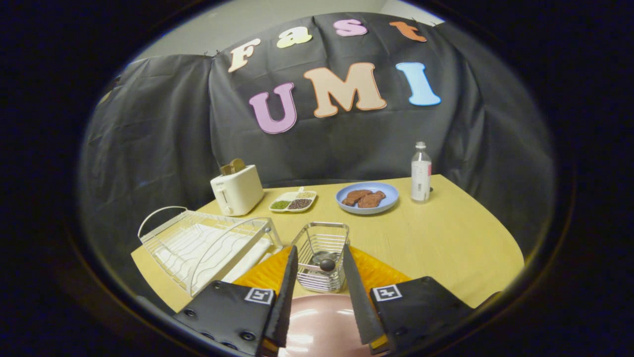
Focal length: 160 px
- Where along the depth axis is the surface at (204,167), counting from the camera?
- about 36.0 inches
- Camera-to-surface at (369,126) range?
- about 28.0 inches
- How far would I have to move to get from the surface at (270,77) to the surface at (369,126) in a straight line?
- about 25.8 inches
